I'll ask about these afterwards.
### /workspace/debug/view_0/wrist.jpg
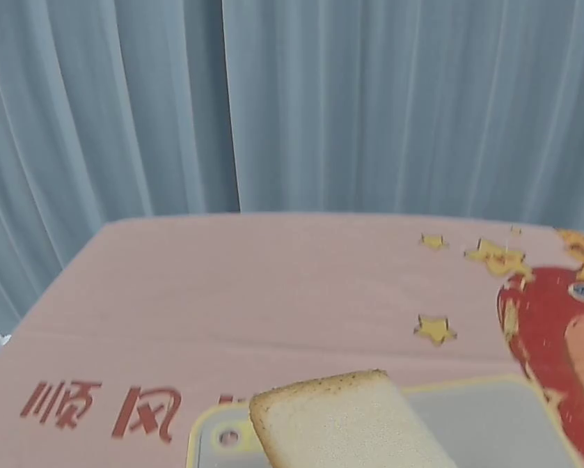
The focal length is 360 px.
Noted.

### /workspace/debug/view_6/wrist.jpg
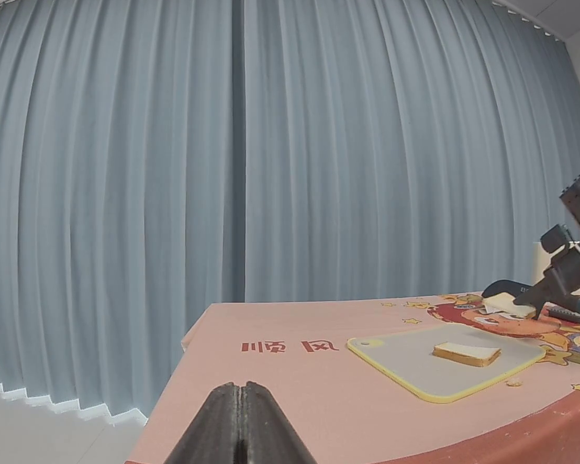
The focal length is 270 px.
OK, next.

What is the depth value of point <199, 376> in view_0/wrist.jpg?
About 0.261 metres from the camera.

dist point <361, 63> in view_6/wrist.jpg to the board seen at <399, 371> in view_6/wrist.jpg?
About 1.508 metres, straight-line.

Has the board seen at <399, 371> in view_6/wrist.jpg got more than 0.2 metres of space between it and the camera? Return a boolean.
true

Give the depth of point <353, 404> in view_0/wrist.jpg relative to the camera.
That's 0.087 metres.

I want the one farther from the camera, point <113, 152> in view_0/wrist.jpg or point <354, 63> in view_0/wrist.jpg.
Point <113, 152> in view_0/wrist.jpg lies farther out.

